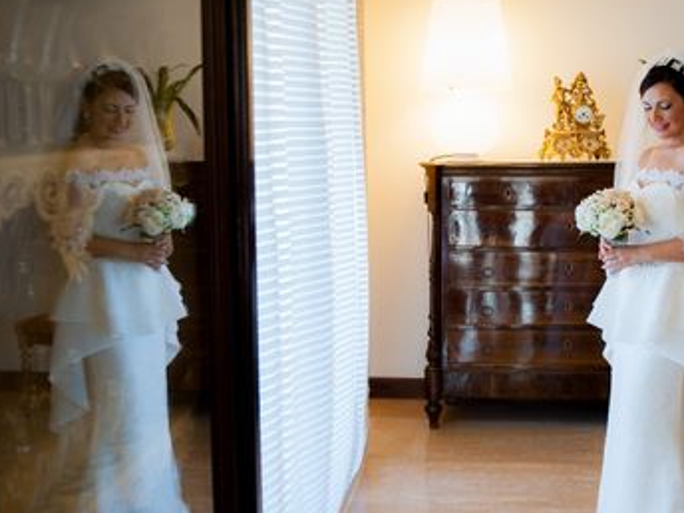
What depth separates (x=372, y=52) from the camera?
5.31m

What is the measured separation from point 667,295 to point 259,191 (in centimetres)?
153

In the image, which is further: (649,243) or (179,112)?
(649,243)

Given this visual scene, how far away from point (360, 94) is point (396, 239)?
1396mm

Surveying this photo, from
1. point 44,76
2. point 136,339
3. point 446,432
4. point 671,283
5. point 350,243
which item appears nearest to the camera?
point 44,76

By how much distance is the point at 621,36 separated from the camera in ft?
16.7

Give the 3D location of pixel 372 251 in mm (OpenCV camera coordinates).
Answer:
(180, -28, 5435)

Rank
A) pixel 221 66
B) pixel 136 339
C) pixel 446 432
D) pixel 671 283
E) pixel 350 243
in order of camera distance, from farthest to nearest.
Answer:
pixel 446 432
pixel 350 243
pixel 671 283
pixel 221 66
pixel 136 339

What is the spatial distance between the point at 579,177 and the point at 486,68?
0.76 metres

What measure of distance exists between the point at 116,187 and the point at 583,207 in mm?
2488

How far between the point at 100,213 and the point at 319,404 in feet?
7.08

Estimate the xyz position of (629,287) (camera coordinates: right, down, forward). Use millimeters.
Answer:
(1000, 107, 3231)

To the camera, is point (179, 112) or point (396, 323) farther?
point (396, 323)

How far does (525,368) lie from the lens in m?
4.84

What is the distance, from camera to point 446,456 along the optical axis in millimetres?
4565

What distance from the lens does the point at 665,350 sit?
3107 millimetres

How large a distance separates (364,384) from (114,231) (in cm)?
327

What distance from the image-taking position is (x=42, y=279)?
900mm

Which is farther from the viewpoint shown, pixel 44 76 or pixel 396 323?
pixel 396 323

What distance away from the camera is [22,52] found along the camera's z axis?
2.79ft

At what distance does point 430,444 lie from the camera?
475 cm

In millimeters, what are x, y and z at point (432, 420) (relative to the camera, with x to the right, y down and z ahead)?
(485, 877, 5005)

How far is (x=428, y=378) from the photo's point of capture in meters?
4.97
